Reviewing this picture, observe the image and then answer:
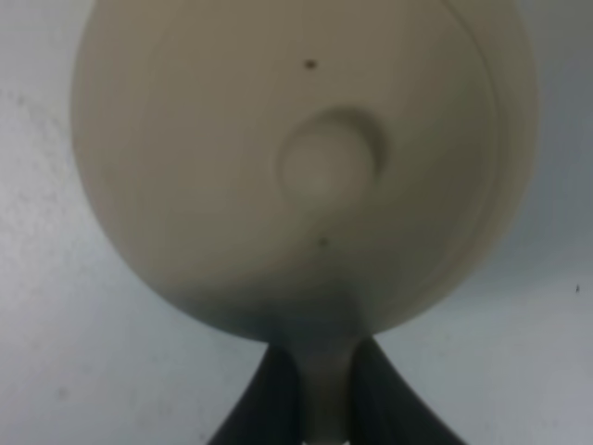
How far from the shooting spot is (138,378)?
0.170 meters

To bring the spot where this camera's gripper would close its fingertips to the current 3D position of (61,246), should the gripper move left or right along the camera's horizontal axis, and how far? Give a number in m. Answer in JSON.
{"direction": "left", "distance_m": 0.067}

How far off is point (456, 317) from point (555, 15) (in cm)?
9.0

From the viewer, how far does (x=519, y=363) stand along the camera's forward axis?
18.5 cm

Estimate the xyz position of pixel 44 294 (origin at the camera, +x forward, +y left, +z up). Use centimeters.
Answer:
(15.8, 7.1, -2.0)

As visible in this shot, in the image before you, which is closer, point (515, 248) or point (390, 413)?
point (390, 413)

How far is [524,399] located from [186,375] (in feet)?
0.363

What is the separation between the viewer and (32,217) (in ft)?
0.494

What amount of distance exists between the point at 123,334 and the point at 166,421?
1.28 inches

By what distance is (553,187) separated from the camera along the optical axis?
16.4 cm

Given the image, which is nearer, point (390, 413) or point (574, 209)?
point (390, 413)

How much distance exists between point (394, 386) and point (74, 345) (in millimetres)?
106

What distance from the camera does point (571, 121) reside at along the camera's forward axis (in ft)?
0.519

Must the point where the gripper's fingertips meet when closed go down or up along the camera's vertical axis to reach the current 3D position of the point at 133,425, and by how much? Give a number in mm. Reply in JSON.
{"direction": "down", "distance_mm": 32}

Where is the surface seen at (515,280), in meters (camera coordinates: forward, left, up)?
(0.173, -0.066, -0.017)

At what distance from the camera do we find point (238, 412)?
3.52 inches

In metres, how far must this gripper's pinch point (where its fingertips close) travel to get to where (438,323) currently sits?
0.068

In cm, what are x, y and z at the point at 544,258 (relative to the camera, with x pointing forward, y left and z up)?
(17.2, -7.4, -1.1)

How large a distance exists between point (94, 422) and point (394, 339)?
0.310 ft

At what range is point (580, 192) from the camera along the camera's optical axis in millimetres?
166

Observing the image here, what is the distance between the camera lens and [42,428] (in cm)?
17.0

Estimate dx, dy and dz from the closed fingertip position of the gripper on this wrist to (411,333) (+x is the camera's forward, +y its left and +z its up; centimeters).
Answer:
(5.4, -3.2, -0.4)

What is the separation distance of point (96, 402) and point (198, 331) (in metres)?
0.039

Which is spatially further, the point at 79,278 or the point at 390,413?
the point at 79,278

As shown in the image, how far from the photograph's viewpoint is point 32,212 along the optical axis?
150 millimetres
